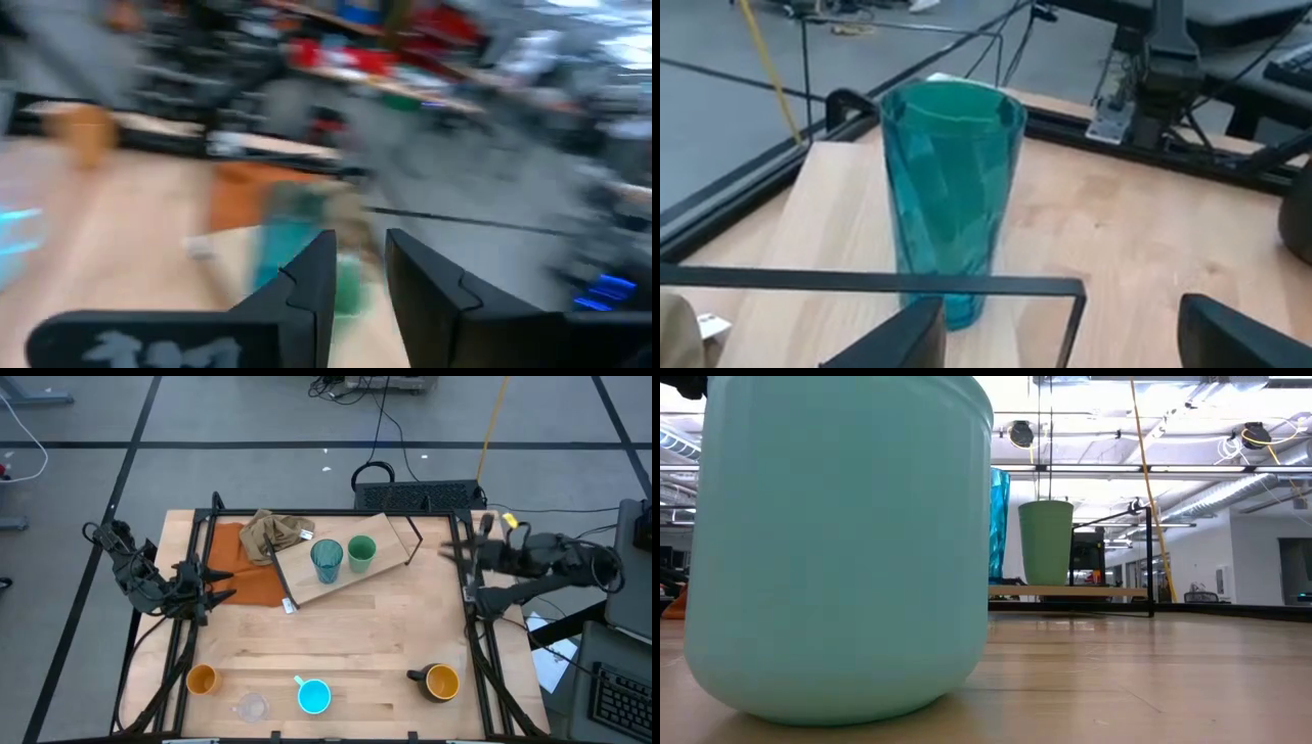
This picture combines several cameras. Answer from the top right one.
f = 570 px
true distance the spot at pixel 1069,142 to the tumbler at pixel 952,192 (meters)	0.50
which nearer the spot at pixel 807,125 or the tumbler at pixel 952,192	tumbler at pixel 952,192
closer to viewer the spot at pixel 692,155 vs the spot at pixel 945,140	spot at pixel 945,140
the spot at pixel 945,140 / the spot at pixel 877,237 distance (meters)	0.20
